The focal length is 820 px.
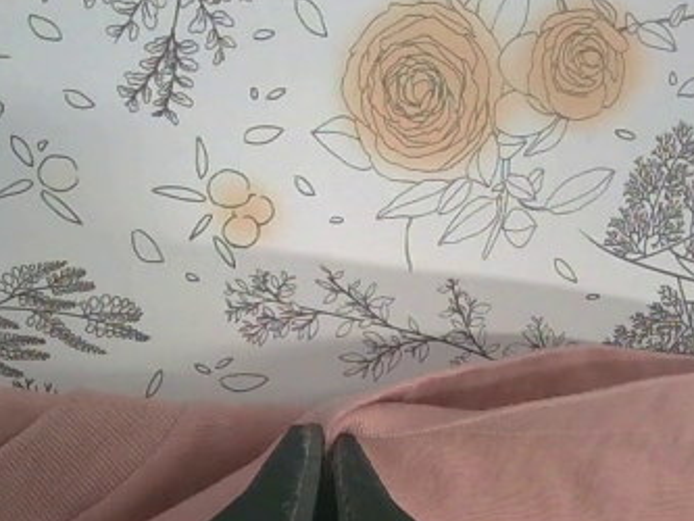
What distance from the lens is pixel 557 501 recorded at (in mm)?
190

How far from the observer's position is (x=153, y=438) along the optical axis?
17.5cm

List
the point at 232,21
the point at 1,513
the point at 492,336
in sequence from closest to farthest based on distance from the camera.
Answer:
the point at 1,513 < the point at 232,21 < the point at 492,336

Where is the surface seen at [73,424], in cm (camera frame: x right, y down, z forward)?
(-5.8, 3.5, 16.9)

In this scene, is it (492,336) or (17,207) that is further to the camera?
(492,336)

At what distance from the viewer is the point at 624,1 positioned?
208 millimetres

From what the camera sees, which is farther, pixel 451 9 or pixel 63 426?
pixel 451 9

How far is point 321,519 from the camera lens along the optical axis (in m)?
0.10

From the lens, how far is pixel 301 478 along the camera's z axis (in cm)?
11.2

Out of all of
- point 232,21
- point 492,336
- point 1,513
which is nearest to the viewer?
point 1,513

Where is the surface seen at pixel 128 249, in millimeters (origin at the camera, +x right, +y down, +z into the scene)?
(-49, -2, 182)

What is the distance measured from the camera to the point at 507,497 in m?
0.18

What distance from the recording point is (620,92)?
21.1 cm

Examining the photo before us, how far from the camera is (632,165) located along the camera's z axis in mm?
214

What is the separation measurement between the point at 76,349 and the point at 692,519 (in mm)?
161

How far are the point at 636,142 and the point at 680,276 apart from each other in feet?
0.13

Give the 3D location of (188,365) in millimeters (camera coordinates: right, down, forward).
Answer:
(-37, 25, 189)

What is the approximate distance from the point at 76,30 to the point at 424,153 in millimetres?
82

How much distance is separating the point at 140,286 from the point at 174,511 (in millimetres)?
51

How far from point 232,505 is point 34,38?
0.12 meters

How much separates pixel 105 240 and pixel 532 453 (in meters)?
0.11

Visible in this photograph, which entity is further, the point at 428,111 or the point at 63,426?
the point at 428,111

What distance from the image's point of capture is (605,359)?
0.635 feet
